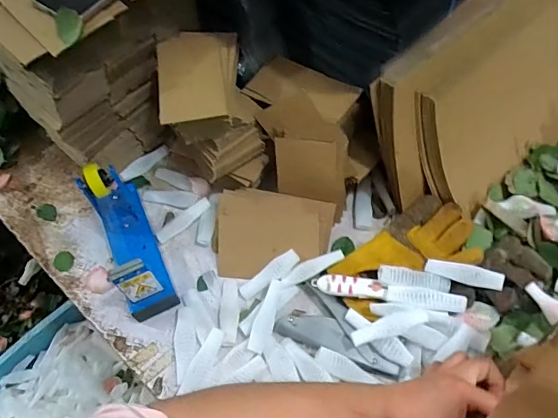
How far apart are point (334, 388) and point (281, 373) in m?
0.153

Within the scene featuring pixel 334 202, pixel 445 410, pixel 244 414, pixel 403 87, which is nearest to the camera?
pixel 244 414

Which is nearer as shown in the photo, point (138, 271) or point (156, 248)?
point (138, 271)

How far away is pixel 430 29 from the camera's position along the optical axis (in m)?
0.505

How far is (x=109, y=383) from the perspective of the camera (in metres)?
1.089

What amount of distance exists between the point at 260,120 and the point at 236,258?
0.630ft

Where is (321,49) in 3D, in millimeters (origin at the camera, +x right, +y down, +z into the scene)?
(59, -220, 598)

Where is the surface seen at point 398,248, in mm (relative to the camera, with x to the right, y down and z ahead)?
(156, 51, 568)

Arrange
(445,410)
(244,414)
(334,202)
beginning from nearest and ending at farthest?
(244,414) < (445,410) < (334,202)

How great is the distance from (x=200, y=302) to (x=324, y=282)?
16.9 cm

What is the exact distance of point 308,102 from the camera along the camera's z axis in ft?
1.784

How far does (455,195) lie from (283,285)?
0.861ft

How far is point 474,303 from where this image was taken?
532 mm

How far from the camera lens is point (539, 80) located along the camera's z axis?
25.47 inches

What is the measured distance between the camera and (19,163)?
2.510 ft

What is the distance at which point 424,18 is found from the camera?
484 millimetres

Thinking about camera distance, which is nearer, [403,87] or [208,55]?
[403,87]

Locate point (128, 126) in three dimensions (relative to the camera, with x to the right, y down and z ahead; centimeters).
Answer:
(-23.0, -12.6, 66.5)

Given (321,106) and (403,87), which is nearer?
(403,87)

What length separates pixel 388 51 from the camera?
0.503 meters

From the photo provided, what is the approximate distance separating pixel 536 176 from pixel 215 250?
473 mm

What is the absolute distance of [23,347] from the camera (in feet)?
3.648

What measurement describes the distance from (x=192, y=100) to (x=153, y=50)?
133 millimetres
